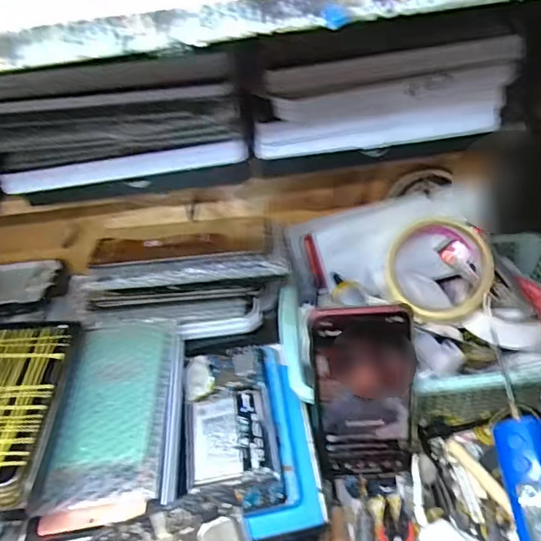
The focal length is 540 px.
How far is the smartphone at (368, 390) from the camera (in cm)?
41.1
